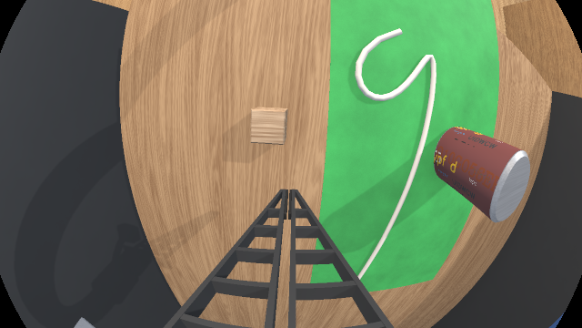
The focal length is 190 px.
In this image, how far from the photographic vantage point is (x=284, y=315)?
0.329 m

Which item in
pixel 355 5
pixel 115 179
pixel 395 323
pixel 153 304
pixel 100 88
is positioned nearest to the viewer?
pixel 355 5

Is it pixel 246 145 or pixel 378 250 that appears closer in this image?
pixel 246 145

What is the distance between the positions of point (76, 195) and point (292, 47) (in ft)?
1.431

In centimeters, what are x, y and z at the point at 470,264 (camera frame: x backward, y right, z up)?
(-27.4, 42.9, -24.0)

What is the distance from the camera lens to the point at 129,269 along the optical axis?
1.074 ft

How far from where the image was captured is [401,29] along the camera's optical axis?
0.490 feet

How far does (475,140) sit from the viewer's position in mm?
132

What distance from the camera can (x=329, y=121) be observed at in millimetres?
191

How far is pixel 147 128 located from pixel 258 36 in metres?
0.178

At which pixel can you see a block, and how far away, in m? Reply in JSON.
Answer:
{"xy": [268, 125], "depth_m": 0.165}

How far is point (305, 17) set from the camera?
0.155m

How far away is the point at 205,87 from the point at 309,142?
0.417ft

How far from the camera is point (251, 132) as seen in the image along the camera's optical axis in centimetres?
16.8

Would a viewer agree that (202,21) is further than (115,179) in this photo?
No

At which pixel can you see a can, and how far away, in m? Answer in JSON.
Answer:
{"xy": [483, 170], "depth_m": 0.111}

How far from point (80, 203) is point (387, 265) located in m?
0.570

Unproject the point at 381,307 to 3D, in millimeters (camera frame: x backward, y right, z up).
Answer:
(-314, 201, -318)

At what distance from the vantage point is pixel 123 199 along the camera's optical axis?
33.4cm
